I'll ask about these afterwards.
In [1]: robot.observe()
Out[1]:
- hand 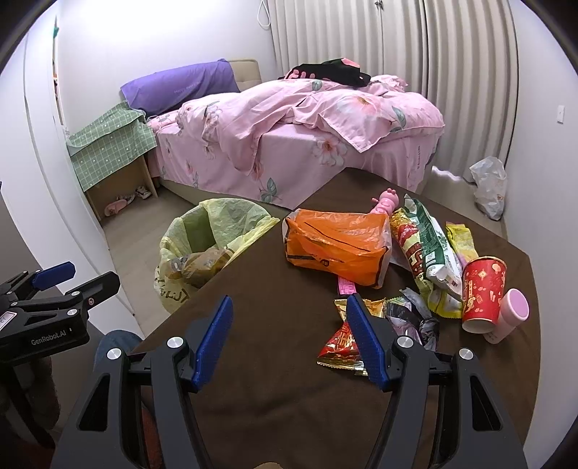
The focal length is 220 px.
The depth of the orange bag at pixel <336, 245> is 10.4 inches.
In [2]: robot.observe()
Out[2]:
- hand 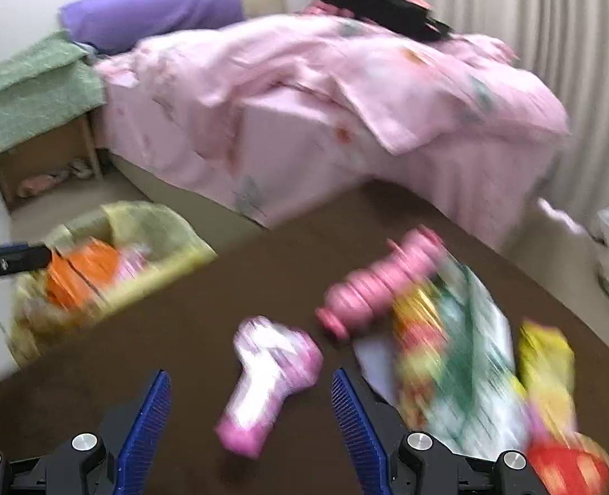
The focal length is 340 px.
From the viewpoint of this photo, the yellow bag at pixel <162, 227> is 15.3 inches away.
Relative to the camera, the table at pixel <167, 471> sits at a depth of 6.2 inches.
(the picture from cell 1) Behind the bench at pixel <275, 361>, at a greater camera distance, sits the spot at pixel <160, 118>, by 42.0 inches.
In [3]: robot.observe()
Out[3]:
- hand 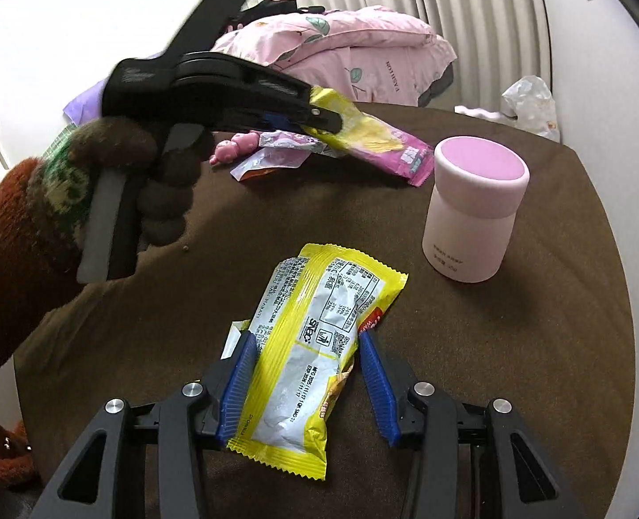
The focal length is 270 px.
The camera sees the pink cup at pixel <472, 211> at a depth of 4.3 inches.
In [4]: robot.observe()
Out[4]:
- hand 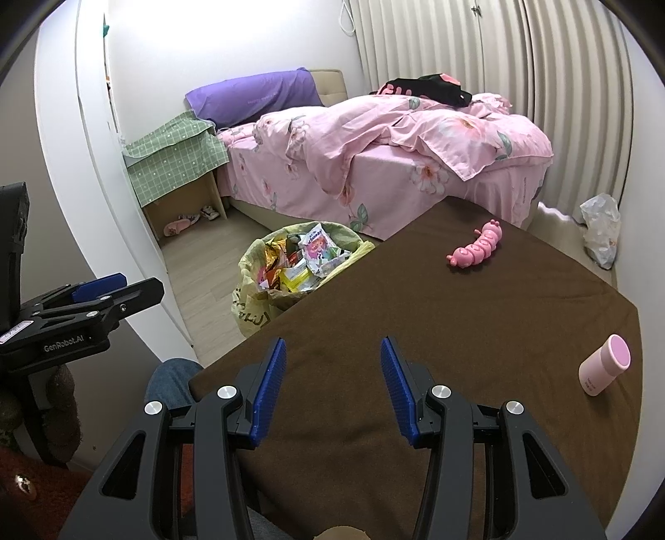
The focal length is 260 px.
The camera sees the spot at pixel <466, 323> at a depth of 10.8 inches.
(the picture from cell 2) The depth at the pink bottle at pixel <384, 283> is 10.7 inches.
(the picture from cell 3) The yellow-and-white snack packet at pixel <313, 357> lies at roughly 4.4 inches from the camera.
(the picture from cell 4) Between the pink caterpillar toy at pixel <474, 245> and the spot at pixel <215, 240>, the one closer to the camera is the pink caterpillar toy at pixel <474, 245>.
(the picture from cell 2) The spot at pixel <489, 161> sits 17.5 inches from the camera.
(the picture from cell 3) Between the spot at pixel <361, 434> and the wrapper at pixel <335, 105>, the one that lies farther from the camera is the wrapper at pixel <335, 105>.
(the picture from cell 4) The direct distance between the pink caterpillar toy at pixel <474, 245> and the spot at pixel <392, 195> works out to 13.9 inches.
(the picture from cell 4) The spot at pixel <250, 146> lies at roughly 47.3 inches from the camera.
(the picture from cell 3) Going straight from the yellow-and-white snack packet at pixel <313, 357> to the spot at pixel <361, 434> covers 1.6 inches.
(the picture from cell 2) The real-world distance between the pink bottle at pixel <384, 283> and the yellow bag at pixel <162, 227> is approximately 10.6 inches.
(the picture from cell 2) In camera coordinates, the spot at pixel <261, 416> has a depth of 7.1 inches.
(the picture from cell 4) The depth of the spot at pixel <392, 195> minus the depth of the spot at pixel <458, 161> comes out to 8.6 inches.
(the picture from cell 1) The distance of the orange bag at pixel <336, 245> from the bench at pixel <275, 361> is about 5.9 inches.
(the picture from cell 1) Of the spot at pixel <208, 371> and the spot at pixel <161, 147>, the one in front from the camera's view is the spot at pixel <208, 371>.
